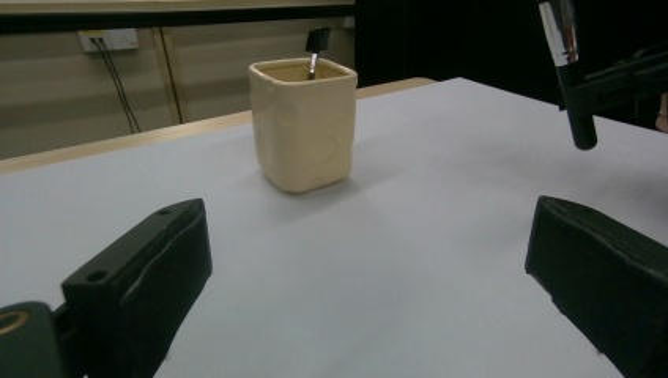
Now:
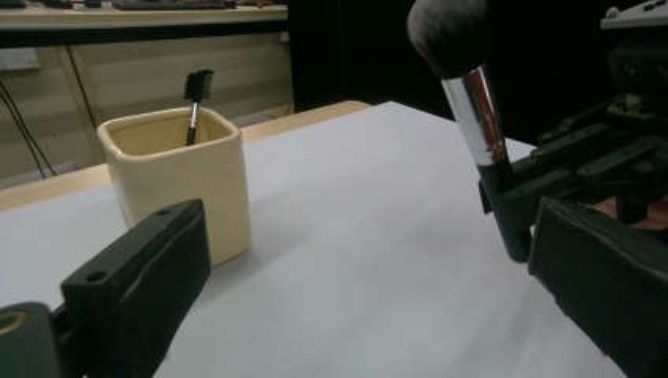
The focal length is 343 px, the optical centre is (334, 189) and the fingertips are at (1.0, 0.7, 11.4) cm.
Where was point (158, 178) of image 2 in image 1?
[302, 101]
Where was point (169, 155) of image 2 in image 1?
[311, 83]
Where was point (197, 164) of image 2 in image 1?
[327, 93]
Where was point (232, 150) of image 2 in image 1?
[349, 87]
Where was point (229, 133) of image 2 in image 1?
[346, 74]
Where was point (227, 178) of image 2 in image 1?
[344, 109]
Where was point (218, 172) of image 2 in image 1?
[339, 103]
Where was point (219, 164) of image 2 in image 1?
[341, 96]
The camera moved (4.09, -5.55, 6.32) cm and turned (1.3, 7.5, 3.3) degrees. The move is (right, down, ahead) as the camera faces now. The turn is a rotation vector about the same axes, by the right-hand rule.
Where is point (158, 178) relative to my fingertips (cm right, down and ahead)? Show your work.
Match in image 1: (302, 101)
Lens distortion: small
Corrected for the turn = (302, 101) rotated by (-1.3, -7.5, -3.3) degrees = (251, 111)
Parallax in x = 251 - 158 = 93 px
Pixels from centre = 251 - 334 = -83 px
Depth = (focal length * move right - pixels from centre * move ahead) / parallax = (343 * 4.09 - (-83) * 6.32) / 93 = (1402.87 - (-524.56)) / 93 = 1927.43 / 93 = 20.7 cm
Right of the camera = (x - centre x) * depth / focal length = (158 - 334) * 20.7 / 343 = -10.6 cm
Down from the camera = (y - centre y) * depth / focal length = (178 - 189) * 20.7 / 343 = -0.7 cm
Offset = (right, down, depth) - fingertips = (-10.6, -0.7, 20.7) - (1.0, 0.7, 11.4) = (-11.6, -1.4, 9.3) cm
Between the fingers? no
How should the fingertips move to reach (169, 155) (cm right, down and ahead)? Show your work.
Match in image 1: (311, 83)
Lens distortion: small
Corrected for the turn = (311, 83) rotated by (-1.3, -7.5, -3.3) degrees = (260, 92)
Parallax in x = 260 - 169 = 91 px
Pixels from centre = 260 - 334 = -74 px
Depth = (focal length * move right - pixels from centre * move ahead) / parallax = (343 * 4.09 - (-74) * 6.32) / 91 = (1402.87 - (-467.68)) / 91 = 1870.55 / 91 = 20.6 cm
Right of the camera = (x - centre x) * depth / focal length = (169 - 334) * 20.6 / 343 = -9.9 cm
Down from the camera = (y - centre y) * depth / focal length = (155 - 189) * 20.6 / 343 = -2.0 cm
Offset = (right, down, depth) - fingertips = (-9.9, -2.0, 20.6) - (1.0, 0.7, 11.4) = (-10.9, -2.7, 9.2) cm
Between the fingers? no
